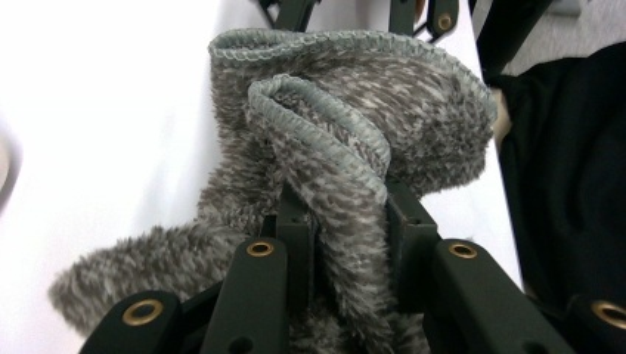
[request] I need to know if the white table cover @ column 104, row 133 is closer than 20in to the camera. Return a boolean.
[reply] True
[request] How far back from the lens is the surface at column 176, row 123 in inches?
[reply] About 7.8in
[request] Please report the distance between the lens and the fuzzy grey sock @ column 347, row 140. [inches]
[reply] About 3.3in
